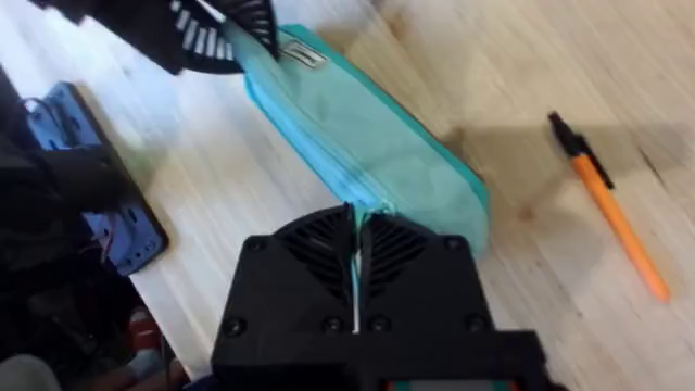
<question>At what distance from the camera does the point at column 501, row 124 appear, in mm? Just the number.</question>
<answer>295</answer>
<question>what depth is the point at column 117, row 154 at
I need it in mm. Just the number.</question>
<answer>402</answer>
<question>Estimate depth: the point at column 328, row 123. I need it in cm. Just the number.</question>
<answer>25.1</answer>
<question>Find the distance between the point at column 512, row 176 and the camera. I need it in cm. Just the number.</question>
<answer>29.7</answer>
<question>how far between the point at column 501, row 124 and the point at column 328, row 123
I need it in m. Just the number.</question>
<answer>0.133</answer>
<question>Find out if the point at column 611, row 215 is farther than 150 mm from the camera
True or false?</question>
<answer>true</answer>
